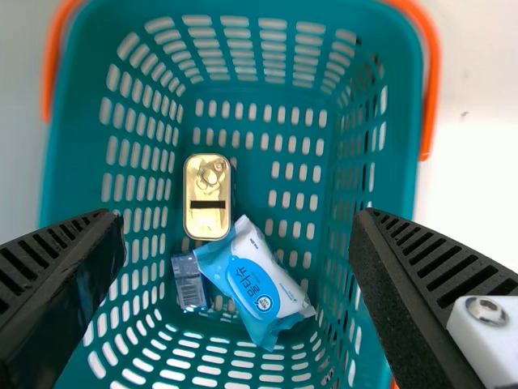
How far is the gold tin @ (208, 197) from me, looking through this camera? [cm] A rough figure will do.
Maybe 38 centimetres.
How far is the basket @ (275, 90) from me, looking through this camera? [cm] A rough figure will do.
Maybe 41 centimetres.
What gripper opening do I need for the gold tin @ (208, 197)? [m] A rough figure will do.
Around 0.06 metres across.
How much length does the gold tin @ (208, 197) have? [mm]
Somewhere around 104 millimetres.
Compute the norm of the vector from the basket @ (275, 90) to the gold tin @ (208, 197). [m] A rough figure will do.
Estimated: 0.16 metres.
